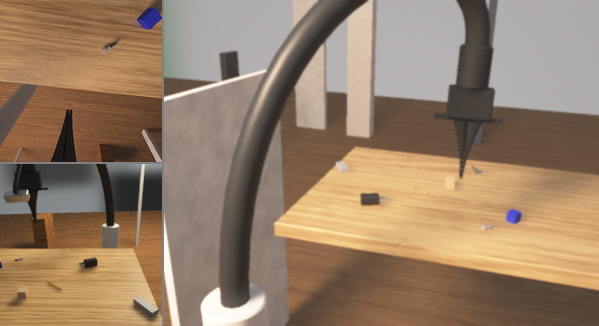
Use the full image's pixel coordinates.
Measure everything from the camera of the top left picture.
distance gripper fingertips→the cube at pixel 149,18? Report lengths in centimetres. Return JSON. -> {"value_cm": 18.7}
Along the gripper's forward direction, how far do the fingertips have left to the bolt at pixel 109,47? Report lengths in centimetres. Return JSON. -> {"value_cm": 11.8}
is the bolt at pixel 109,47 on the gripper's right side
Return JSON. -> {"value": true}
